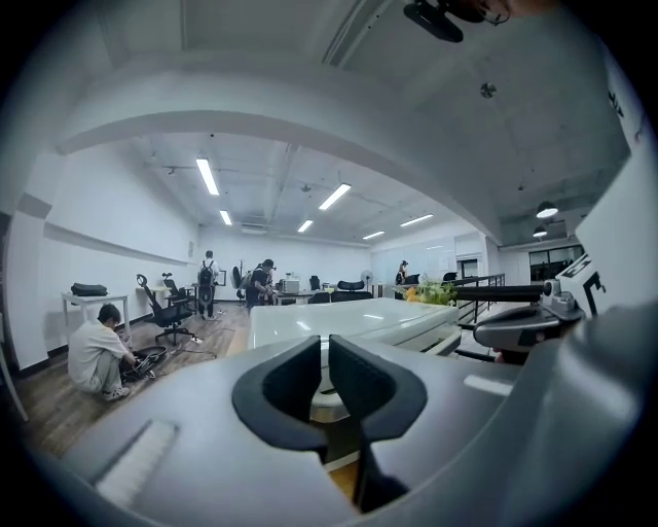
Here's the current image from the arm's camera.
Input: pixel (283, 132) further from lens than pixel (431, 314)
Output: yes
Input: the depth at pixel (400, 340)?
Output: 0.19 metres
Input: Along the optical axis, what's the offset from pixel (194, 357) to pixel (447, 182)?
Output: 0.30 metres
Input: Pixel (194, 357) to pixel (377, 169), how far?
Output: 3.20 metres
